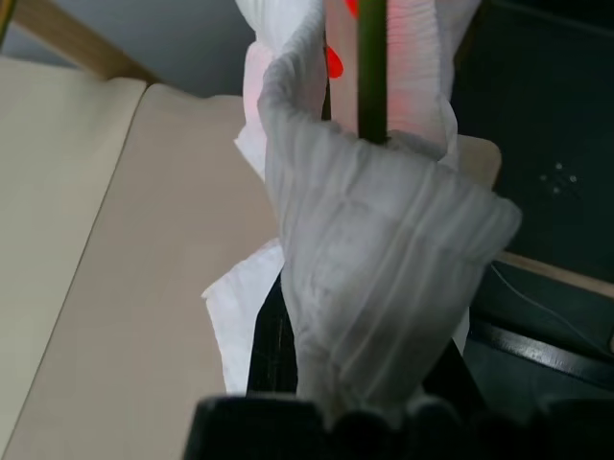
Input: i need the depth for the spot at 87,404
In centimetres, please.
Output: 42.7 centimetres.
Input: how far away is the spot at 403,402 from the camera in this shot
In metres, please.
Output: 0.067 metres.
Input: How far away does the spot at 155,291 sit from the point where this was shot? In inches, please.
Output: 16.5 inches.
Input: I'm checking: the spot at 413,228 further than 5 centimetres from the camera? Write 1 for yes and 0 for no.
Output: 1
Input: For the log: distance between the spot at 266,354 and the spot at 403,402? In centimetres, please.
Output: 2.6 centimetres.
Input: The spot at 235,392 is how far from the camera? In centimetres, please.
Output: 26.6 centimetres.
